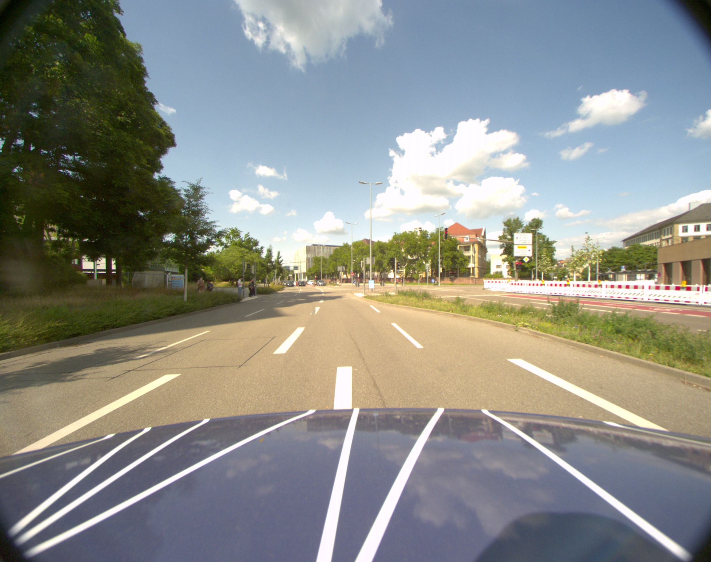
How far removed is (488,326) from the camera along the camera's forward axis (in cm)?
771

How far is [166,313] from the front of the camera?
10.4m

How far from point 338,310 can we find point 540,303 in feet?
40.2

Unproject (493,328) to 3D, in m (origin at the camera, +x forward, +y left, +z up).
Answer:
(7.49, -4.10, -1.35)

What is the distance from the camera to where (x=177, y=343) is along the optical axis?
7149mm

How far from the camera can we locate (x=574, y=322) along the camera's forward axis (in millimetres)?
6580

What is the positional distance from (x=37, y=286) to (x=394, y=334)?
2388 cm

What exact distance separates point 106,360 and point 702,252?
37.5 m

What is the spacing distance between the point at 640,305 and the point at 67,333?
24243 millimetres

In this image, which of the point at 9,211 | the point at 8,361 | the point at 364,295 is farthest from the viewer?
the point at 364,295

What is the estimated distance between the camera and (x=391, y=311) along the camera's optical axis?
12019 millimetres

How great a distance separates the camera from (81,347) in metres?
6.95

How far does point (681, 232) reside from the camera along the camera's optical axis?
77.7 meters

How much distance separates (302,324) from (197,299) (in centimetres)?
857

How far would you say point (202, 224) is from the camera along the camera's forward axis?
46.4 ft

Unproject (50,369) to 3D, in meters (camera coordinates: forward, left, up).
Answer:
(5.19, 6.37, -1.78)

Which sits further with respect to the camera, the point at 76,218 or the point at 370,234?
the point at 370,234

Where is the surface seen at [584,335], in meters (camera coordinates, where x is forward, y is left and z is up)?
(5.98, -5.44, -1.23)

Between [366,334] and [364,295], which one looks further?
[364,295]

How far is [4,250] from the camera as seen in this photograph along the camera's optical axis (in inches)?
708

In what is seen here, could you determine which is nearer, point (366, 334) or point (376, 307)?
point (366, 334)

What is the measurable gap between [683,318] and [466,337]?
9.60 m

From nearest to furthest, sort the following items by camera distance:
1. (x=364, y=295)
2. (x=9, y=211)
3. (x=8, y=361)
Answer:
(x=8, y=361)
(x=9, y=211)
(x=364, y=295)
